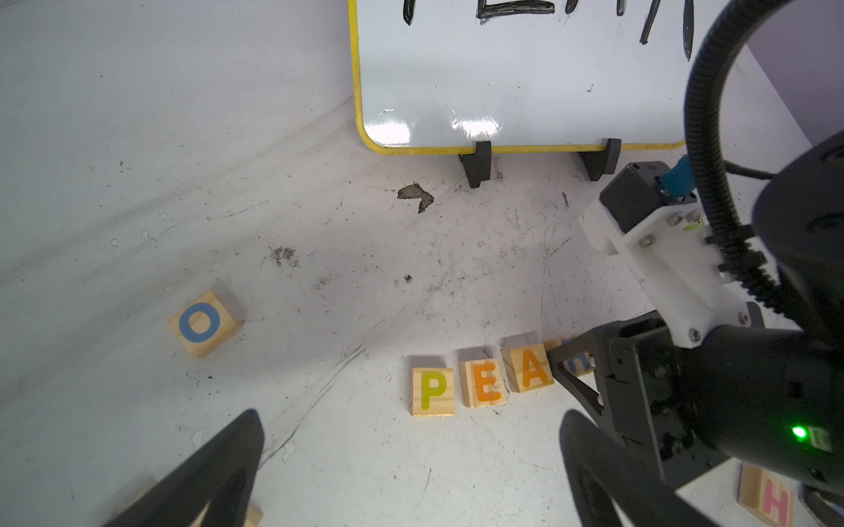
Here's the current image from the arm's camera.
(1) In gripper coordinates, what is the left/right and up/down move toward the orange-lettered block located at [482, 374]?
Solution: 4.9 cm to the right, 8.0 cm down
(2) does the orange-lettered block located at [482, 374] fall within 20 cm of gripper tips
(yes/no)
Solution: yes
